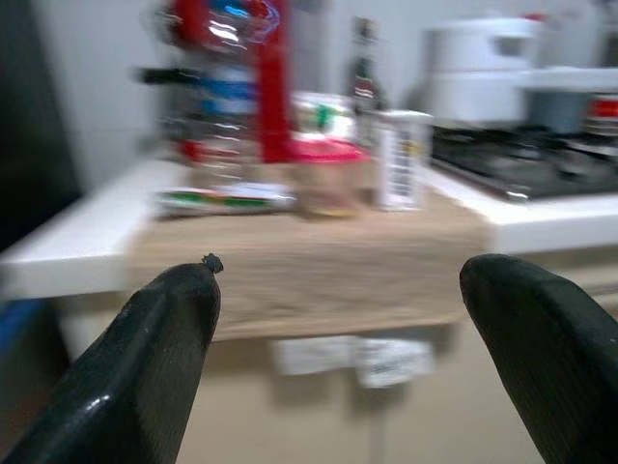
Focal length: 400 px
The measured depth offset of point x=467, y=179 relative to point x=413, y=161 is 4.7in.
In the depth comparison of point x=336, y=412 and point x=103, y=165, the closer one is point x=336, y=412.
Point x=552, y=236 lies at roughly 16.0in from the camera.
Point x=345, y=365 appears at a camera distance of 15.4in.
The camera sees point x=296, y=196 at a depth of 15.6in.
